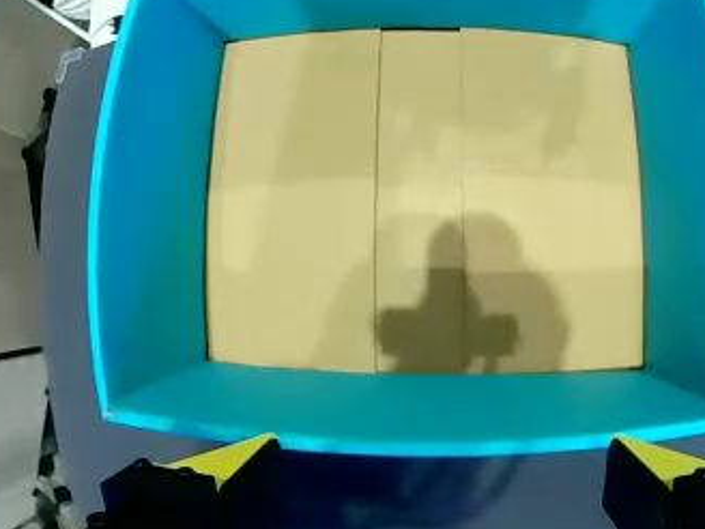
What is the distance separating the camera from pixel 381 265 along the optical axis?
13.50 inches

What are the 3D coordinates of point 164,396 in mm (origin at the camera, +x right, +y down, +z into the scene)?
(-123, 82, 265)

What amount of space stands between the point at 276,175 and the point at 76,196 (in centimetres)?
24.3

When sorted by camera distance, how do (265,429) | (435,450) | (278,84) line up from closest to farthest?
1. (435,450)
2. (265,429)
3. (278,84)

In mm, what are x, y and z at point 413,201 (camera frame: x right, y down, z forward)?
(46, -48, 339)

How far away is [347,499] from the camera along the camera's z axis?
0.35m

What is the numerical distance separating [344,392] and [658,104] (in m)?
0.30

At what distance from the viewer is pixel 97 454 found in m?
0.41

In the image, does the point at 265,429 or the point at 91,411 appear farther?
the point at 91,411

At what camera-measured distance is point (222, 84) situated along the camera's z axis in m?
0.37

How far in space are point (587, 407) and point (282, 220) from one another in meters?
0.26

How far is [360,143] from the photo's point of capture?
348 millimetres

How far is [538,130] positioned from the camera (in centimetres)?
32.0

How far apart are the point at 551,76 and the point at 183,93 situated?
291 mm

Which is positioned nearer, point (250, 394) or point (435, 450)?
point (435, 450)

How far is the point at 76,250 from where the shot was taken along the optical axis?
1.366 feet

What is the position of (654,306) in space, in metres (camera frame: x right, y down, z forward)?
(0.222, 0.032, 0.283)

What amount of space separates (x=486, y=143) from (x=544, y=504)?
11.90 inches

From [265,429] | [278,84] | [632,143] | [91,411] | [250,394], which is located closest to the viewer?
[265,429]

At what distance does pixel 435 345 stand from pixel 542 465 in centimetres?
13.7

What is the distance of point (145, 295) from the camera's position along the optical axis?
28.9cm

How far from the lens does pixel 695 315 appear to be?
22.2cm

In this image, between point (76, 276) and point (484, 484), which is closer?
point (484, 484)
